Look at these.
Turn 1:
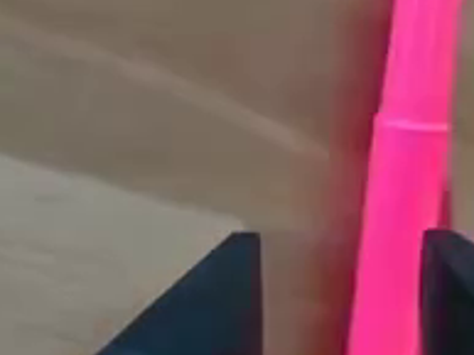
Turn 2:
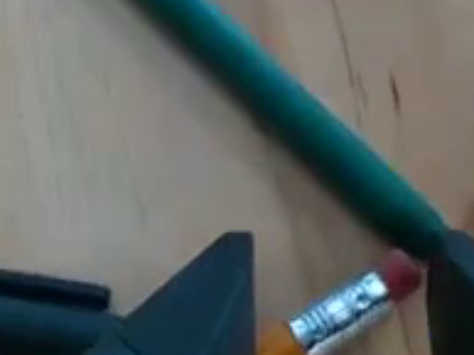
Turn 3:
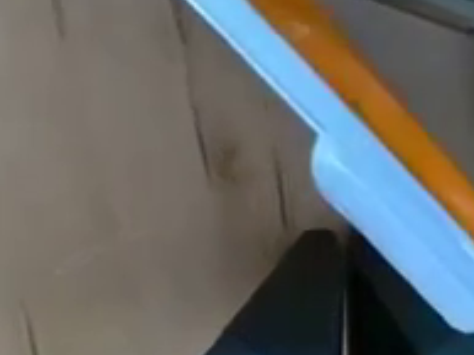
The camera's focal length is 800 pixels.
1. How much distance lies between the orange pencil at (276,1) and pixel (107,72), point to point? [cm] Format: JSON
{"value_cm": 2.3}
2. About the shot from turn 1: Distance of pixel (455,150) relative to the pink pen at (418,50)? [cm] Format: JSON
{"value_cm": 2.6}
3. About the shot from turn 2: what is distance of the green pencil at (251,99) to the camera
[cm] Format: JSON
{"value_cm": 12.2}
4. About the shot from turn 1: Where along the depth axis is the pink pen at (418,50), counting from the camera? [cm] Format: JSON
{"value_cm": 12.3}
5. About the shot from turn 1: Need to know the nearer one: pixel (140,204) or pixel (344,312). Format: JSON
{"value": "pixel (140,204)"}
